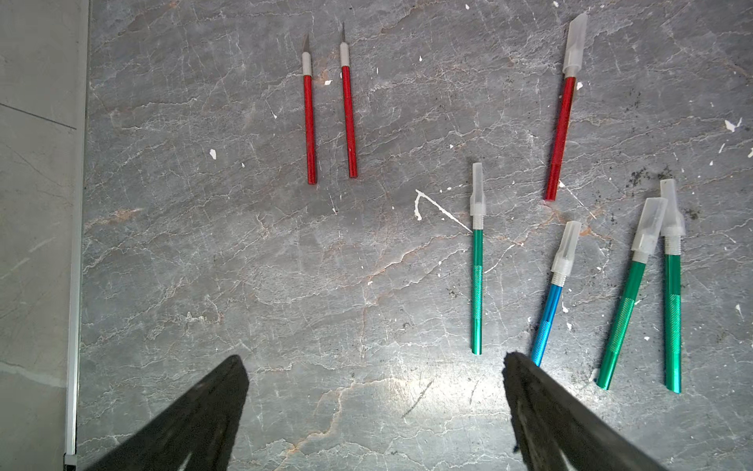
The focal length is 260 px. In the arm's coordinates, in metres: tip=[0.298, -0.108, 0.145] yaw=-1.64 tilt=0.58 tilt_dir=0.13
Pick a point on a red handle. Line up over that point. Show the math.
Red handle: at (561, 136)
Spot straight below the gripper: (396, 303)
Offset right in the picture ≈ 0.134 m
Offset up in the picture ≈ 0.127 m
Picture right, in the arm's axes = (cos(yaw), sin(yaw)) = (cos(-1.64), sin(-1.64)) = (-0.069, -0.998)
Picture up, in the arm's axes = (-sin(yaw), cos(yaw)) = (0.998, -0.069)
Move = offset right × picture right + offset up × picture up = 0.134 × (-0.069, -0.998) + 0.127 × (0.998, -0.069) = (0.117, -0.142) m
Target = tip + move = (0.298, -0.108) + (0.117, -0.142) = (0.415, -0.250) m
Length of the move = √(0.117² + (-0.142)²) = 0.184 m
Lined up before moving (within 0.02 m)? 0.184 ≥ 0.02, so no
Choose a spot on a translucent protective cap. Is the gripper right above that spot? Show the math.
Translucent protective cap: at (566, 254)
Spot straight below the gripper: (396, 303)
Offset right in the picture ≈ 0.133 m
Offset up in the picture ≈ 0.039 m
Picture right, in the arm's axes = (cos(yaw), sin(yaw)) = (cos(-1.64), sin(-1.64)) = (-0.069, -0.998)
Picture up, in the arm's axes = (-sin(yaw), cos(yaw)) = (0.998, -0.069)
Move = offset right × picture right + offset up × picture up = 0.133 × (-0.069, -0.998) + 0.039 × (0.998, -0.069) = (0.030, -0.135) m
Target = tip + move = (0.298, -0.108) + (0.030, -0.135) = (0.328, -0.243) m
Length of the move = √(0.030² + (-0.135)²) = 0.138 m
Lined up (within 0.02 m)? 0.138 ≥ 0.02, so no
